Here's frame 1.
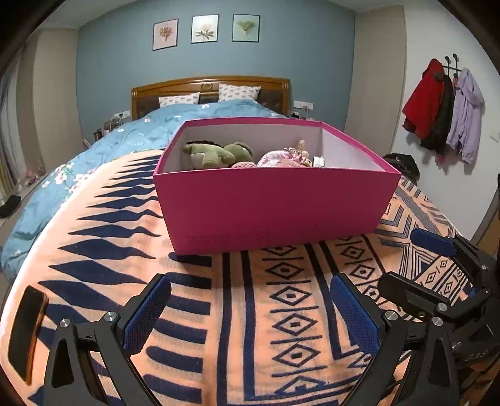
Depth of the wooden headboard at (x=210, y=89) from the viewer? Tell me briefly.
Estimated at 1.628 m.
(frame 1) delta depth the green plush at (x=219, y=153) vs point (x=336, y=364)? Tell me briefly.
Estimated 0.161 m.
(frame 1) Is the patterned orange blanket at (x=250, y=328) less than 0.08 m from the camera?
no
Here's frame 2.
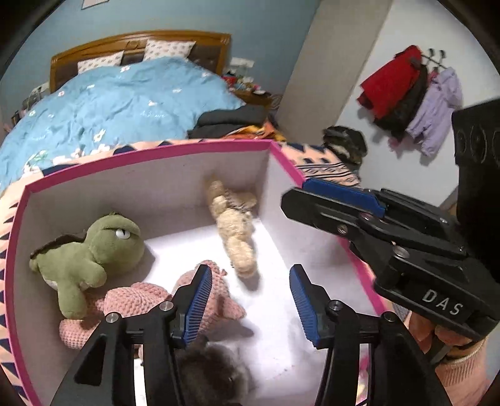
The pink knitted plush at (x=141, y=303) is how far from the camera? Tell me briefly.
Approximately 0.120 m.
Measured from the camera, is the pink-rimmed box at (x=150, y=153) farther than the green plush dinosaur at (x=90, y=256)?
yes
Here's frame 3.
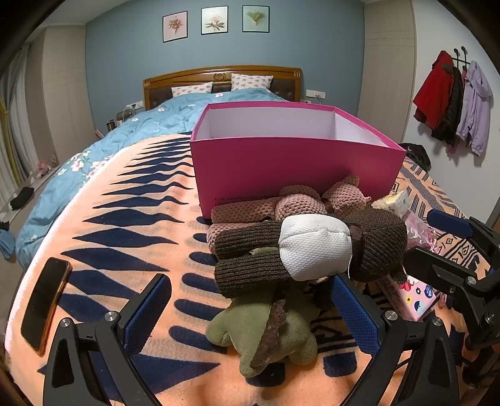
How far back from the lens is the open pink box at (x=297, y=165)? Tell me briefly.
Its depth is about 0.195 m.
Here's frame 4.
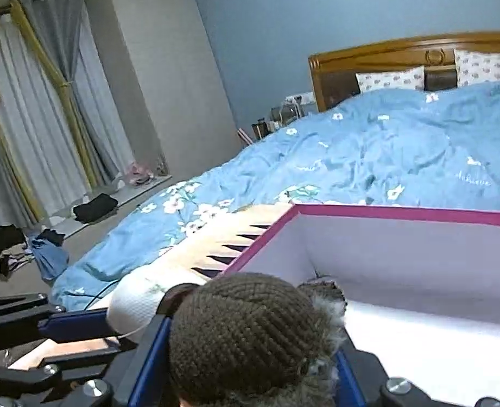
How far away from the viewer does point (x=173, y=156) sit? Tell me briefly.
Looks like 2.444 m.
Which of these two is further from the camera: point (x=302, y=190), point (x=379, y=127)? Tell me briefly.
Point (x=379, y=127) is the more distant one.
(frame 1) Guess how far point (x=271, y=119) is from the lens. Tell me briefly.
Roughly 0.336 m from the viewpoint.
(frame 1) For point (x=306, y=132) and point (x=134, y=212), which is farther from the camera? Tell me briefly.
Point (x=306, y=132) is farther.
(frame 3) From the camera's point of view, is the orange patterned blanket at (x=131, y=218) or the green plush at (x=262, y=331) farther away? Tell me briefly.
That would be the orange patterned blanket.
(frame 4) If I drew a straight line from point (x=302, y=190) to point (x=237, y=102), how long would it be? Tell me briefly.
approx 2.103 m
